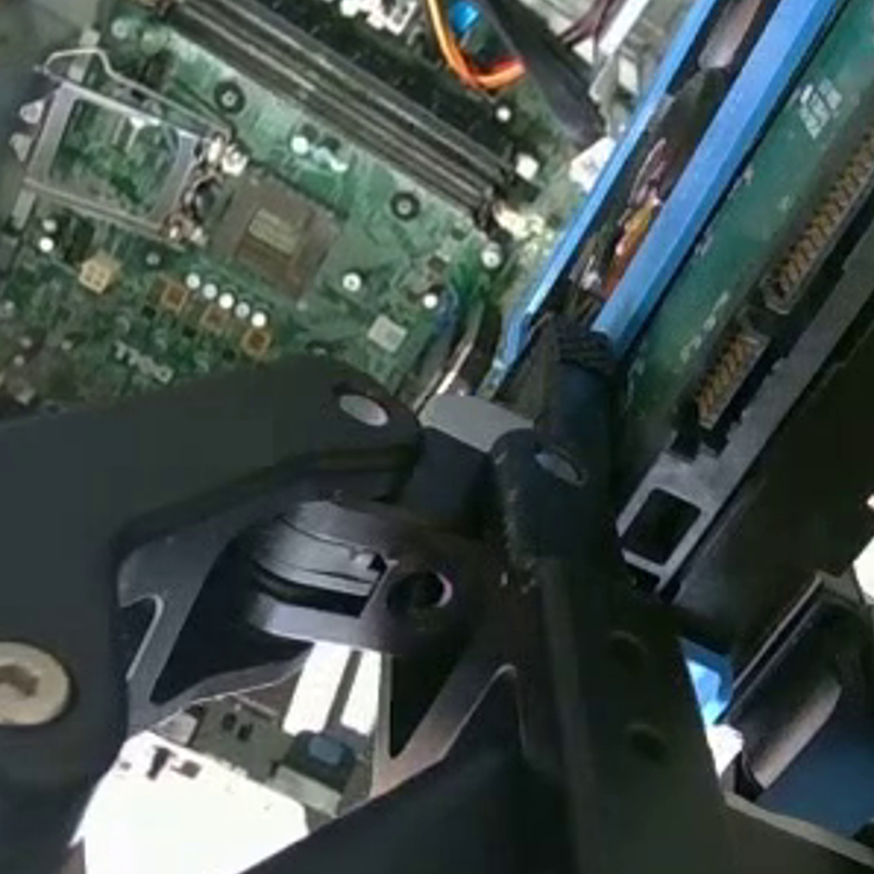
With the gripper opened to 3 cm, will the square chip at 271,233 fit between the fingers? no
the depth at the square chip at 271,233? 46 cm
